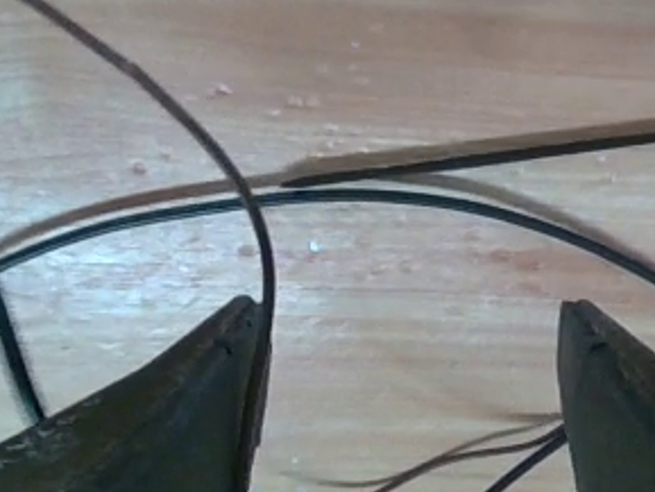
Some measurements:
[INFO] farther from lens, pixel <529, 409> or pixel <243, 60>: pixel <529, 409>
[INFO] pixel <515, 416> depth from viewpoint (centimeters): 22.2
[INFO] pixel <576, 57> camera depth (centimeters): 17.3
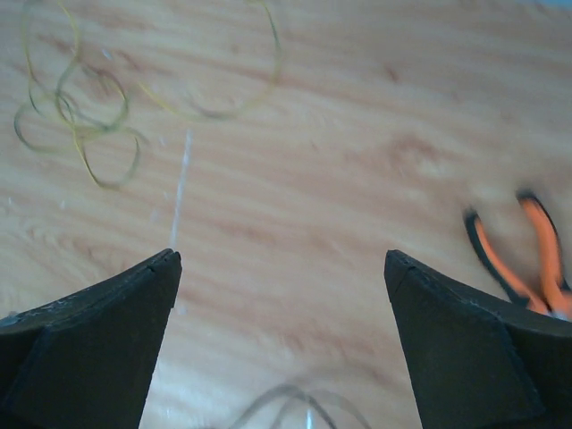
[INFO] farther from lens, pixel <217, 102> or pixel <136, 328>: pixel <217, 102>
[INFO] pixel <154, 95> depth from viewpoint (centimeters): 34.4
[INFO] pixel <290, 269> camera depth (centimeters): 31.4
